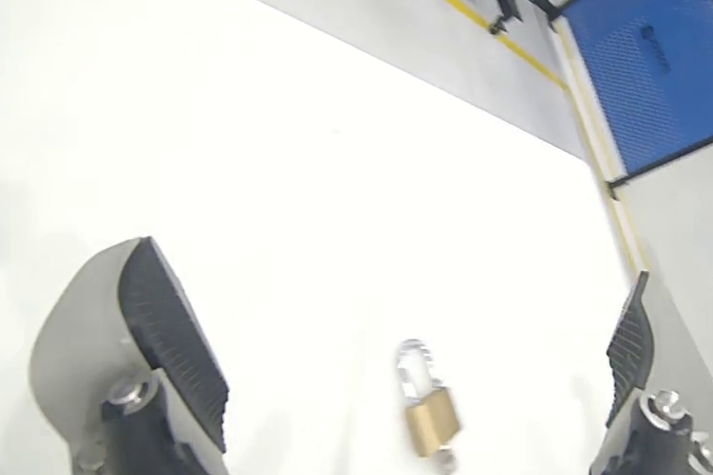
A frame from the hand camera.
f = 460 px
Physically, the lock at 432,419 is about 98 mm in length.
